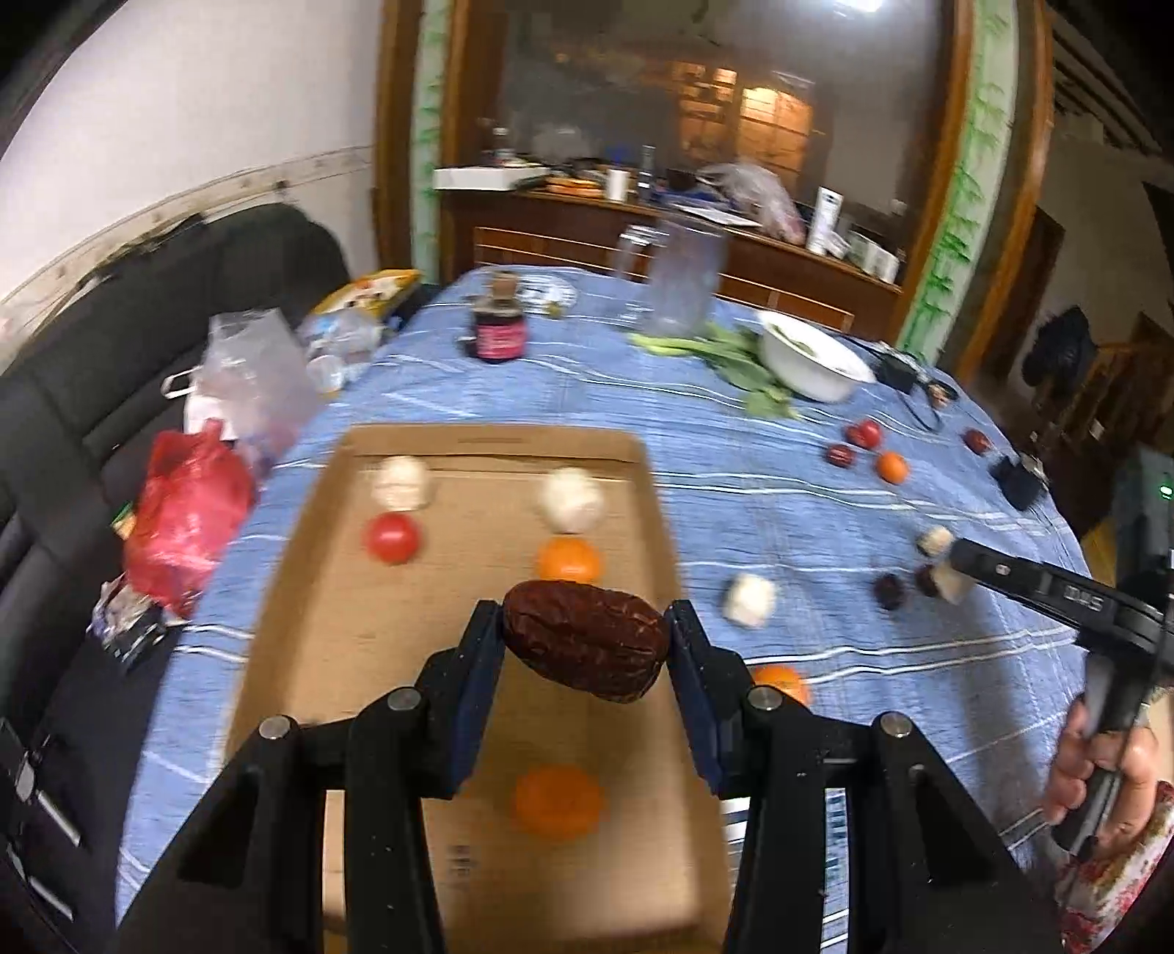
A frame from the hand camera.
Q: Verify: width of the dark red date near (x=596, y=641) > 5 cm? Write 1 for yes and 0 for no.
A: 0
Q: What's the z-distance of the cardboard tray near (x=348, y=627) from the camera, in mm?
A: 210
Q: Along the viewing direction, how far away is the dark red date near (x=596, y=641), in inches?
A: 4.0
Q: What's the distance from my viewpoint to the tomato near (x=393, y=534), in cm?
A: 23.0
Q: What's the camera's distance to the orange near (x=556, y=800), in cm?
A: 14.5
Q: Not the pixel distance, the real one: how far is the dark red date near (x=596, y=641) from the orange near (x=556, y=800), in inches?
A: 3.7
